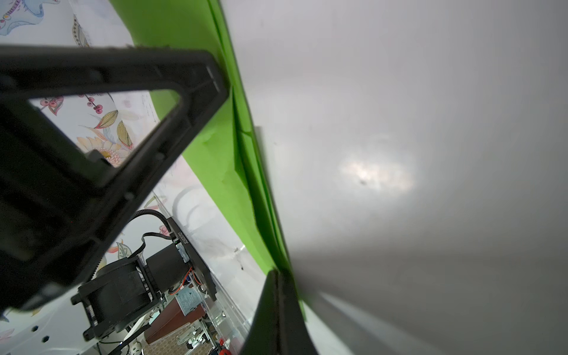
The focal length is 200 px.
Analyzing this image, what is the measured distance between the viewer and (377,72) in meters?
0.04

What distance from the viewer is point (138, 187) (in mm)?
66

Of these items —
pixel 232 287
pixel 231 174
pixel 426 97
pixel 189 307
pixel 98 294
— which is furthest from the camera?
pixel 189 307

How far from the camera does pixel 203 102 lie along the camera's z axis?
0.07 metres

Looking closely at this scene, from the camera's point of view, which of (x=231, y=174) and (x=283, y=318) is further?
(x=231, y=174)

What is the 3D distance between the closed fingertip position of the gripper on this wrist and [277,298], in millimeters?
21

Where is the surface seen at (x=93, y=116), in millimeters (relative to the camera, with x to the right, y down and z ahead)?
(-451, -119, 484)

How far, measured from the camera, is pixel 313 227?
66mm

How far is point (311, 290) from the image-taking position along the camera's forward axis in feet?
0.27

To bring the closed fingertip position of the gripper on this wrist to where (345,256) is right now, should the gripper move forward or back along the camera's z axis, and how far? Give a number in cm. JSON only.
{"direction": "back", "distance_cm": 3.5}

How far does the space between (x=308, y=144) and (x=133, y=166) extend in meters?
0.06

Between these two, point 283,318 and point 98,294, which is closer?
point 283,318

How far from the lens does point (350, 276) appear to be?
2.39 inches

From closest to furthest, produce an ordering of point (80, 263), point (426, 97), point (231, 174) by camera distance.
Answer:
point (426, 97)
point (80, 263)
point (231, 174)

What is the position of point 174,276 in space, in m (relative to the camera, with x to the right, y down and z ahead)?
(-0.176, 0.173, 0.338)

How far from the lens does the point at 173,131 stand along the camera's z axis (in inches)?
2.65

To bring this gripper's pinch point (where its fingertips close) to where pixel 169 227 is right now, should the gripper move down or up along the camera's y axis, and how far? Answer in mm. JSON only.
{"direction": "down", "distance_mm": 75}

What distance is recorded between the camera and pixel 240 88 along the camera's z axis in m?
0.07

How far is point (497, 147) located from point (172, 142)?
0.08 m

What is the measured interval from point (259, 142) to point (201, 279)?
342 mm

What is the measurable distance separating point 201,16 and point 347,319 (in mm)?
107

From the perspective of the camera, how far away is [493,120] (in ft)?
0.09

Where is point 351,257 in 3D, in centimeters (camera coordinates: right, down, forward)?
(2.1, 2.4, 5.7)

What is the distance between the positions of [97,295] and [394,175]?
39.8 cm

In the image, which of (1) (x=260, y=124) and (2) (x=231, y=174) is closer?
(1) (x=260, y=124)

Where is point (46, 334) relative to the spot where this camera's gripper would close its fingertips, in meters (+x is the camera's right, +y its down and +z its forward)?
(-0.275, 0.136, 0.143)

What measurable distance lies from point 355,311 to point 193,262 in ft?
1.09
